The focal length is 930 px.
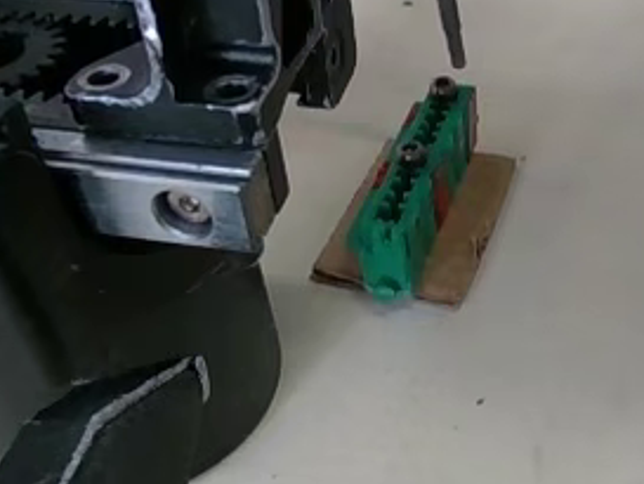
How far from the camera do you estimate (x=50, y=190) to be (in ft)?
0.324

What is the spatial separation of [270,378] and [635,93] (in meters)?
0.106

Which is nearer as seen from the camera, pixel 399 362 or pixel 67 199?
pixel 67 199

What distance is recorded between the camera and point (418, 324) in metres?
0.162

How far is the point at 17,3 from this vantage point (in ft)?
0.418

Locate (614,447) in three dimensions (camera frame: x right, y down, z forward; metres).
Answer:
(0.044, 0.031, 0.135)

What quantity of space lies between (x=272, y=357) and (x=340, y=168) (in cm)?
5.6

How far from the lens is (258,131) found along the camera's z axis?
0.097m

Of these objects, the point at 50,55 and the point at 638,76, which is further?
the point at 638,76

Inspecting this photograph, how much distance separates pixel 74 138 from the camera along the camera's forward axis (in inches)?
4.10

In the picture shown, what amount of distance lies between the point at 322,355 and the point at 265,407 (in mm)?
15

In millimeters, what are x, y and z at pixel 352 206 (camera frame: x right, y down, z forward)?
(6, -7, 183)

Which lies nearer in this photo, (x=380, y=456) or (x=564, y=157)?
(x=380, y=456)

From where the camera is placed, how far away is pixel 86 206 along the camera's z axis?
0.103m

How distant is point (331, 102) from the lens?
0.120 m

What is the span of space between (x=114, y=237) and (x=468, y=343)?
0.230ft

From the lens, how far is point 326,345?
0.162 m

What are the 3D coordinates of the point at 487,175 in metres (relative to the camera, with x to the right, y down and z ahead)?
(0.033, -0.013, 0.185)

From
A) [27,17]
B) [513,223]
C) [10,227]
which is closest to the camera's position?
[10,227]

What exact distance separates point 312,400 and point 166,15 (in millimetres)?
77

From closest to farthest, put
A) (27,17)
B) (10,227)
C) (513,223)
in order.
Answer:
(10,227) < (27,17) < (513,223)

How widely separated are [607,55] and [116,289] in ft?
0.469

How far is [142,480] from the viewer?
8.4 centimetres
